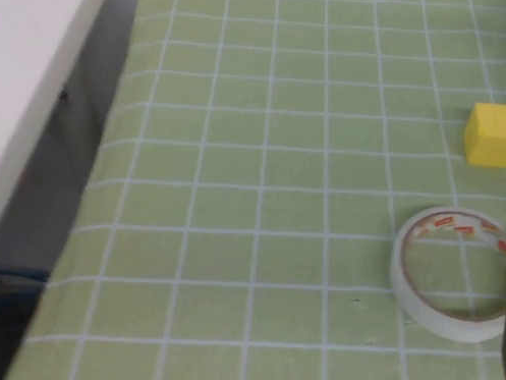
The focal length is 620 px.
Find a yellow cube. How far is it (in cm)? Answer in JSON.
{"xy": [495, 130], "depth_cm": 49.8}
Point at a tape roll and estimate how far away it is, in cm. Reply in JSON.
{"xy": [469, 222], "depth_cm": 46.3}
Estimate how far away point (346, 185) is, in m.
0.49
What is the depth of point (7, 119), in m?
0.46
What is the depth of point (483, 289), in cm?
43.9
